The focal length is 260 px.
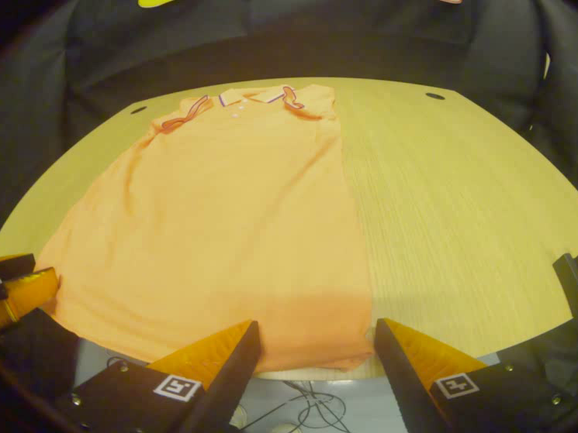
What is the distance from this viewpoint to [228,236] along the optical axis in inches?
8.18

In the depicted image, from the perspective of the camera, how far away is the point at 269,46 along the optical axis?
54.5 cm

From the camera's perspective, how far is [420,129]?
0.341m

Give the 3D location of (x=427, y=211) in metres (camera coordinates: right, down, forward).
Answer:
(0.133, -0.006, 0.212)

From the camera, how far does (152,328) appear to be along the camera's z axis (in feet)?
0.479

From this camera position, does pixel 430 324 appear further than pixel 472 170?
No

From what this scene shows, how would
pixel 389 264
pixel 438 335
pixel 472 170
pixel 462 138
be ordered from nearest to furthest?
pixel 438 335 < pixel 389 264 < pixel 472 170 < pixel 462 138

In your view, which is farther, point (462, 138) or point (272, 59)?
point (272, 59)

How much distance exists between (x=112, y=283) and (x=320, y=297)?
0.182 m

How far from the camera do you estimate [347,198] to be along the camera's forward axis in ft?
0.761

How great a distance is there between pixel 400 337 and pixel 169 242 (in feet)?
0.656

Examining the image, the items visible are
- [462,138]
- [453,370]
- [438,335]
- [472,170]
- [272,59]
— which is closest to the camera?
[453,370]

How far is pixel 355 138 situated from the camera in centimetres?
32.0

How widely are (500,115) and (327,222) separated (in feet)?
2.597

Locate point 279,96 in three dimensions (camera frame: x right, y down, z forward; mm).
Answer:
(-26, -283, 462)

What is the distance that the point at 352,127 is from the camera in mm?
347

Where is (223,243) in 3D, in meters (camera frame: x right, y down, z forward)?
(-0.056, 0.025, 0.203)

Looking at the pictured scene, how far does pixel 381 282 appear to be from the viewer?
0.544 feet

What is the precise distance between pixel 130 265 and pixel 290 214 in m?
0.158

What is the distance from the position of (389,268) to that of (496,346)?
119mm

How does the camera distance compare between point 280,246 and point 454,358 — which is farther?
point 280,246

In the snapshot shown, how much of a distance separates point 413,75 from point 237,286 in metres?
0.784

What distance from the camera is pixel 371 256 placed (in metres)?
0.184
